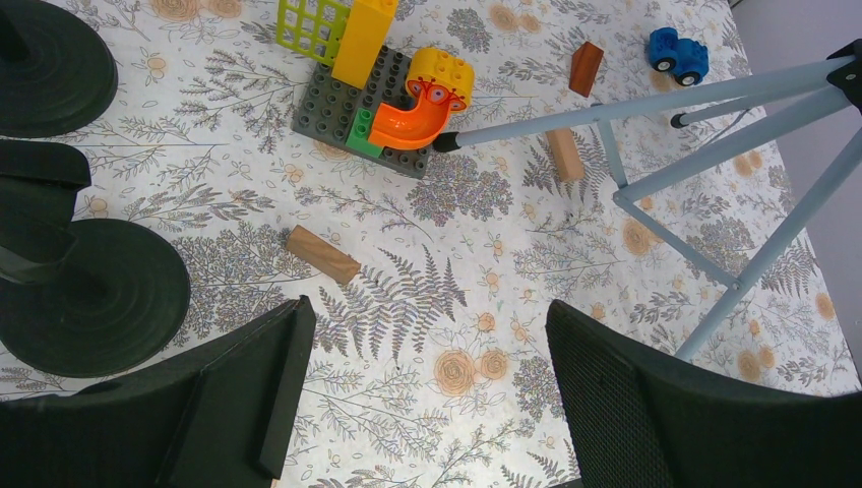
After a quarter turn to the right, which edge would the black hub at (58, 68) be closer to, the top or bottom? top
Which direction, left or right, in the camera's frame, would you tell someone to slide the black hub so it sits level with the gripper side to side? right
